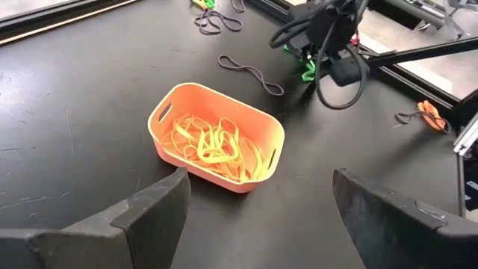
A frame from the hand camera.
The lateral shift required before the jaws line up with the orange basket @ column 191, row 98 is 7.9 centimeters to the left.
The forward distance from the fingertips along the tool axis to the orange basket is 23.2 centimeters.
